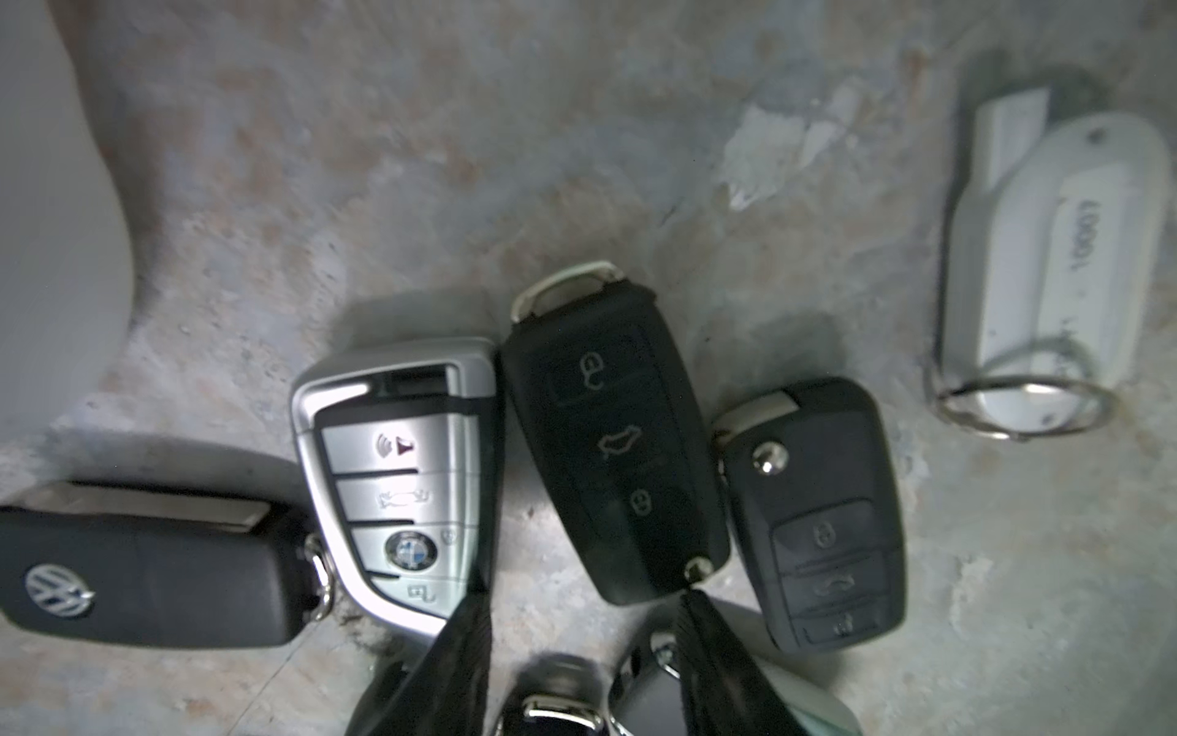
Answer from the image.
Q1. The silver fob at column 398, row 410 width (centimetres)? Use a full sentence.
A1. The span of the silver fob at column 398, row 410 from edge to edge is 3.9 centimetres.

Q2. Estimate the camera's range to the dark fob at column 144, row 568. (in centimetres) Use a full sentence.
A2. From the lens, the dark fob at column 144, row 568 is about 8.5 centimetres away.

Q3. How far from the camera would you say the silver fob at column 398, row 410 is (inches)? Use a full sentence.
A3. The silver fob at column 398, row 410 is at a depth of 3.2 inches.

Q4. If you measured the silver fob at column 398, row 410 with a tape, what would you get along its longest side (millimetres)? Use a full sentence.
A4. The object referred to as the silver fob at column 398, row 410 is roughly 66 millimetres long.

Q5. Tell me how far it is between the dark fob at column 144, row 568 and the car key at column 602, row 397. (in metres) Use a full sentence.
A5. The segment joining the dark fob at column 144, row 568 and the car key at column 602, row 397 has a length of 0.101 metres.

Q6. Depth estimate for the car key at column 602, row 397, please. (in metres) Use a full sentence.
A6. In this image, the depth of the car key at column 602, row 397 is roughly 0.077 metres.

